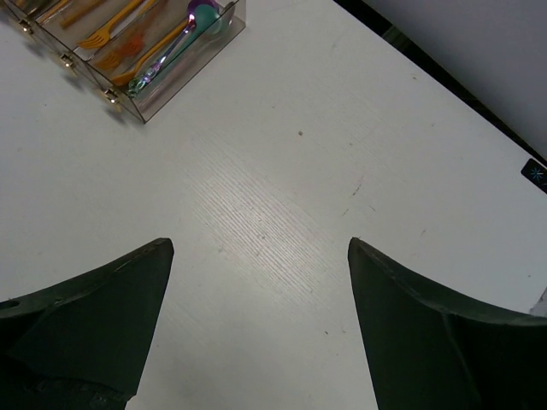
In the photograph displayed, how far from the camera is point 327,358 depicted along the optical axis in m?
0.401

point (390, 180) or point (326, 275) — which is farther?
point (390, 180)

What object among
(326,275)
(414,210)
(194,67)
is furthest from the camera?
(194,67)

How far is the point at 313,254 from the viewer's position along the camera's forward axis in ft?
1.414

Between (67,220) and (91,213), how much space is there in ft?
0.096

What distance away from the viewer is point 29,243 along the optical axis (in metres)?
0.409

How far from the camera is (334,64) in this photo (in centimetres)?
50.7

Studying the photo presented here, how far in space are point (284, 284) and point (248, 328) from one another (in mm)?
69

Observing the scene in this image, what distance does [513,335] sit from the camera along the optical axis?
0.049 metres

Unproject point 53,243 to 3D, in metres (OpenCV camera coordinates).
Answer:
(-0.274, 0.041, 0.411)

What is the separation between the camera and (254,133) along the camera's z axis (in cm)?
46.8

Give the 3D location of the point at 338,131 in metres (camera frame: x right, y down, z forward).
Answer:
(0.093, -0.113, 0.479)

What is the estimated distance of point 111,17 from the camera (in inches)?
19.63

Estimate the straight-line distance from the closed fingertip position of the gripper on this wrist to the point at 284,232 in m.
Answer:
0.287

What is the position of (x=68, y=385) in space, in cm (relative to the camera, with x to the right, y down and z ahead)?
(-4.7, 4.1, 7.6)

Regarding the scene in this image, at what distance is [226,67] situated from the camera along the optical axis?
1.613 ft

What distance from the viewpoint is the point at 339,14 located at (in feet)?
1.742

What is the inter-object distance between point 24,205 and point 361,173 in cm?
44.2

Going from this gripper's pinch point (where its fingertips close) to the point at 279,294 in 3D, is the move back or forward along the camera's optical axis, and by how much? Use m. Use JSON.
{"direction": "forward", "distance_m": 0.266}

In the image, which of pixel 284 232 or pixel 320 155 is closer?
pixel 284 232

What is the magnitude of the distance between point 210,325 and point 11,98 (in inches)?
16.23

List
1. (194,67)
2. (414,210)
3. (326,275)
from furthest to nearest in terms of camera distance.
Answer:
(194,67) → (414,210) → (326,275)

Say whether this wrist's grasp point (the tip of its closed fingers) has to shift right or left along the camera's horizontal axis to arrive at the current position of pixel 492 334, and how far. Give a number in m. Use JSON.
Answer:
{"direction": "right", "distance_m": 0.041}

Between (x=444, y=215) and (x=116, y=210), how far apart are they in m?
0.437

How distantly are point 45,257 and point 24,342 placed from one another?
41.7 cm

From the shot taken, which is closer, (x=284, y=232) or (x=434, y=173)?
(x=284, y=232)

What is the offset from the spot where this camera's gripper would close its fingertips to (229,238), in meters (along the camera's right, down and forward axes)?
(-0.050, 0.020, 0.279)
